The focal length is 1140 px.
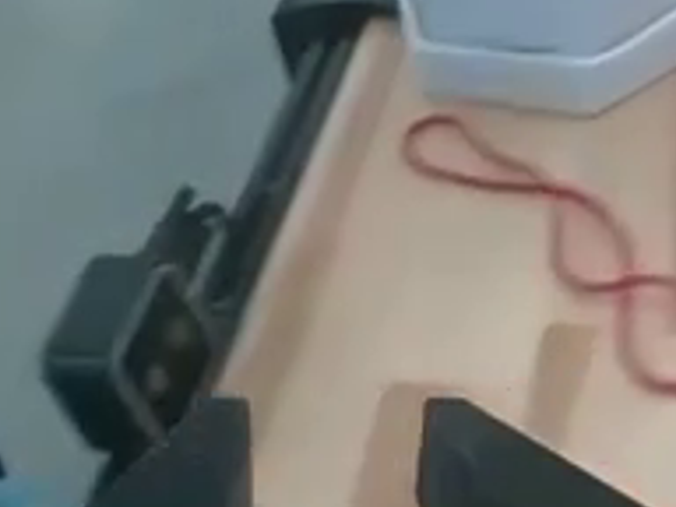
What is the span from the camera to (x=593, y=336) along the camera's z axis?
346 mm

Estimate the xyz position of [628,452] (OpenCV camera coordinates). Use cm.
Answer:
(7.7, 5.4, 31.7)

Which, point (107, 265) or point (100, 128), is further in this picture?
point (100, 128)

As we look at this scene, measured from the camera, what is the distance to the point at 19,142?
2.008 m

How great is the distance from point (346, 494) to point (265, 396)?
0.047 meters

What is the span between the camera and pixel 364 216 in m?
0.404

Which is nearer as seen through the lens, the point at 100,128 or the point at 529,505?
the point at 529,505

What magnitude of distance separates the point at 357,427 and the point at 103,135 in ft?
5.541

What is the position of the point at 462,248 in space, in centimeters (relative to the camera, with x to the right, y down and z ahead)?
(4.0, -0.2, 38.3)

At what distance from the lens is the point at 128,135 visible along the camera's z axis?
1.942m

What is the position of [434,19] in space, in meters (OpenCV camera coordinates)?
(0.034, -0.084, 0.415)

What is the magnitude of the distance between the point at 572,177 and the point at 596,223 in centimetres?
2.4

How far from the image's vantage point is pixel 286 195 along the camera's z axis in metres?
0.421

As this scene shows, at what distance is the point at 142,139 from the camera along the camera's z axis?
192.6cm

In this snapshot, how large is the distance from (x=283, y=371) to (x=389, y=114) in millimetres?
123

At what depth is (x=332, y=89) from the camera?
458 millimetres

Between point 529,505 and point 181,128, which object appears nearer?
point 529,505

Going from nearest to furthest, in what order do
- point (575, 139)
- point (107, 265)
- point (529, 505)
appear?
point (529, 505)
point (107, 265)
point (575, 139)

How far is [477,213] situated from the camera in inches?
15.45

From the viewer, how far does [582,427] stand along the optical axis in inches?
12.80

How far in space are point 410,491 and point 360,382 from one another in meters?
0.043

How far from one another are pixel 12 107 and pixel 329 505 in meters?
1.904

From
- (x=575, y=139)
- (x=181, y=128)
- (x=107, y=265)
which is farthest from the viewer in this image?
(x=181, y=128)
